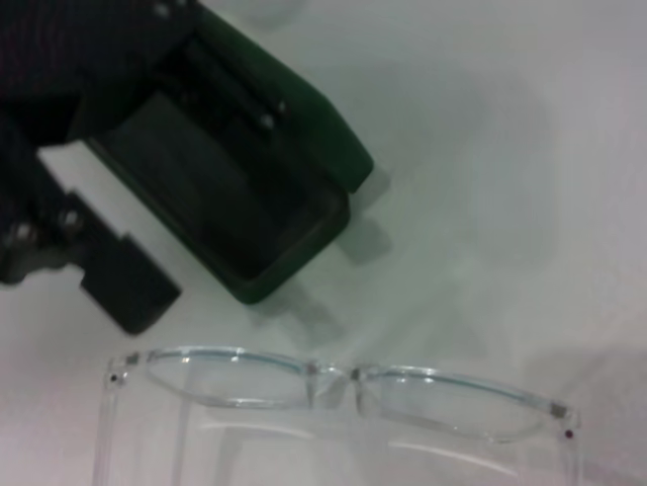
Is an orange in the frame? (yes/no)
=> No
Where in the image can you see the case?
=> x=243, y=203
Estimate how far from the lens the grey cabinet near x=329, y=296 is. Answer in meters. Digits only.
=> Not found
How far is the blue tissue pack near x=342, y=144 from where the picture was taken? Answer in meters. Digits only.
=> Not in frame
